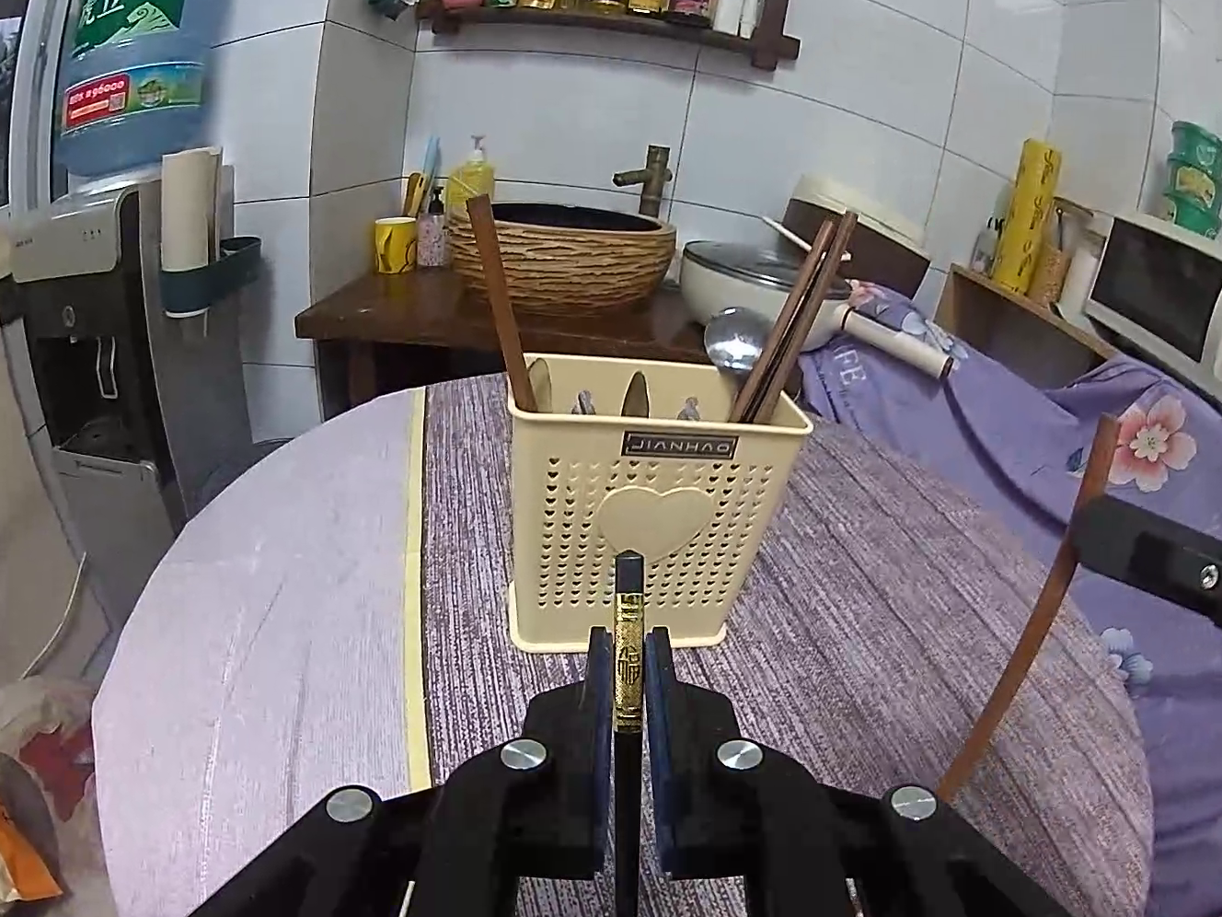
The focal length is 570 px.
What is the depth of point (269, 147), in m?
0.637
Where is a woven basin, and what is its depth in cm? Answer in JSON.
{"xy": [567, 258], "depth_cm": 75.2}
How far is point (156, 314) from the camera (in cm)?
56.7
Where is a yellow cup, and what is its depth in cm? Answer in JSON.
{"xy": [393, 233], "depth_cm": 93.9}
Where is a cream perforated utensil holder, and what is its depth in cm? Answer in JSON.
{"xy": [689, 495], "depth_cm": 26.9}
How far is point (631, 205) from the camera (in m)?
1.093
